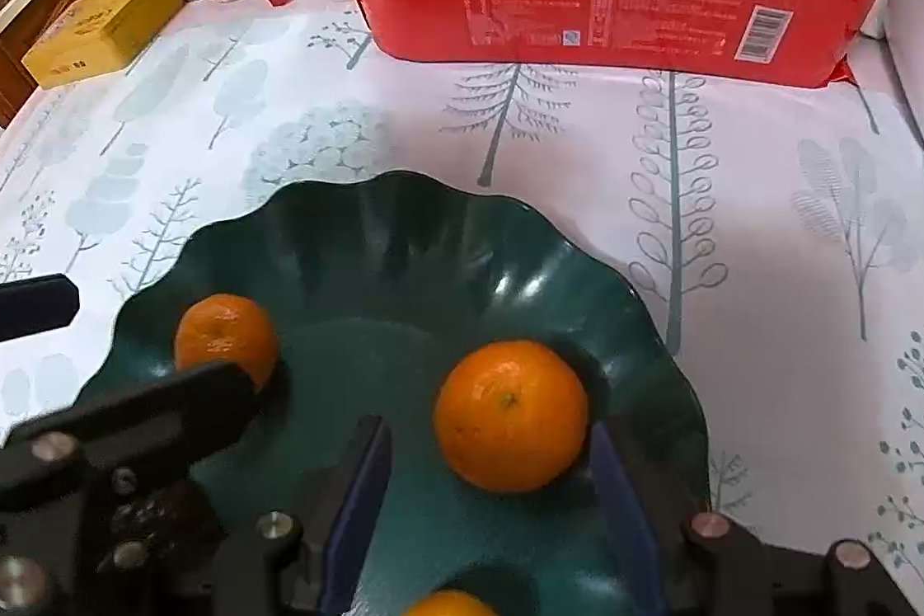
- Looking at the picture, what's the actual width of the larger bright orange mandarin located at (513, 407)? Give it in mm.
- 45 mm
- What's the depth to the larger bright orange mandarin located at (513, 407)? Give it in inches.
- The depth is 5.3 in.
